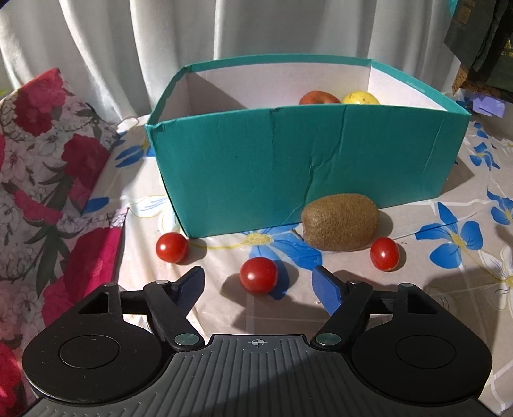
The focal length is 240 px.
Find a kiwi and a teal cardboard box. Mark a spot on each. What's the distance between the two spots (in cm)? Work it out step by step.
Kiwi: pixel (339, 222), depth ~ 16.6 cm
Teal cardboard box: pixel (243, 157), depth ~ 15.2 cm
Difference across the image ~ 8.1 cm
Depth difference = 16.6 - 15.2 = 1.4 cm
Total distance = sqrt(difference across the image**2 + depth difference**2) = sqrt(8.1**2 + 1.4**2) = 8.2 cm
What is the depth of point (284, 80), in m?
0.304
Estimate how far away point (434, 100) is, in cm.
19.6
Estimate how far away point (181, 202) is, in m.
0.174
